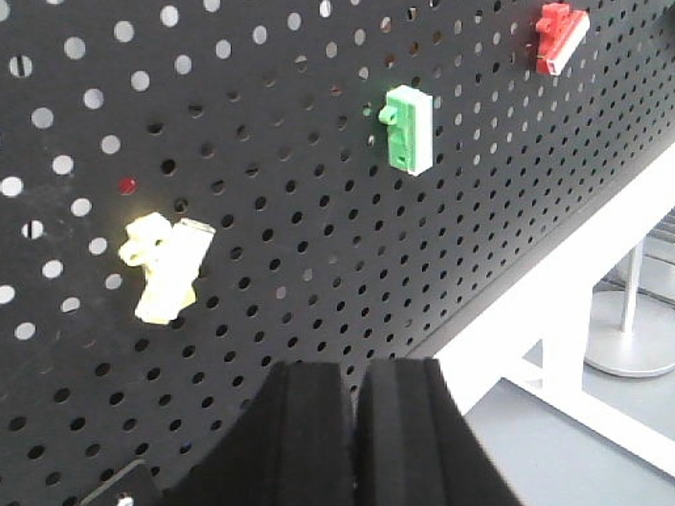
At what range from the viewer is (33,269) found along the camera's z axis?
213 millimetres

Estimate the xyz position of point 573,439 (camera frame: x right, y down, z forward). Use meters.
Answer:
(0.484, 0.383, 1.325)

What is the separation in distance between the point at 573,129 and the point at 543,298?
0.387 feet

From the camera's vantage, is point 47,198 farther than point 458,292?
No

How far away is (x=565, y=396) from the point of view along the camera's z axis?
4.465 ft

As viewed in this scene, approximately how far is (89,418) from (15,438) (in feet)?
0.09

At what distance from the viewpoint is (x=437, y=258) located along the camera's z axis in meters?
0.37

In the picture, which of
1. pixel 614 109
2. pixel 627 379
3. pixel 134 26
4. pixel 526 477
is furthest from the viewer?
pixel 627 379

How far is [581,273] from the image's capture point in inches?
18.56

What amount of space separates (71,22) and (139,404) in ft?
0.48

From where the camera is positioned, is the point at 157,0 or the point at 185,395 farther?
the point at 185,395

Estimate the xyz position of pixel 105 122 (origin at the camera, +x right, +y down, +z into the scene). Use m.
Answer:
(-0.074, -0.042, 0.210)

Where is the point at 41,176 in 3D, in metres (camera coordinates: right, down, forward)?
(-0.092, -0.024, 0.204)

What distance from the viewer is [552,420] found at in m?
1.37

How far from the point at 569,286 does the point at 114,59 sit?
361 millimetres

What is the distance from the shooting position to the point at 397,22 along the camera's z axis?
10.98 inches

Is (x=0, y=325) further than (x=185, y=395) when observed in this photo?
No

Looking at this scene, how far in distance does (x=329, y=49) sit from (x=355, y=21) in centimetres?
1.7

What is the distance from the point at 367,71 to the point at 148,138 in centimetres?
10.4

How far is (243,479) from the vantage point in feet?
0.25

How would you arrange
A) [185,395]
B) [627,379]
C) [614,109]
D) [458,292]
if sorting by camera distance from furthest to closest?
[627,379], [614,109], [458,292], [185,395]

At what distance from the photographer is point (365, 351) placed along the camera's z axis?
35.1 cm

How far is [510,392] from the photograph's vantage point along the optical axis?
1.45m
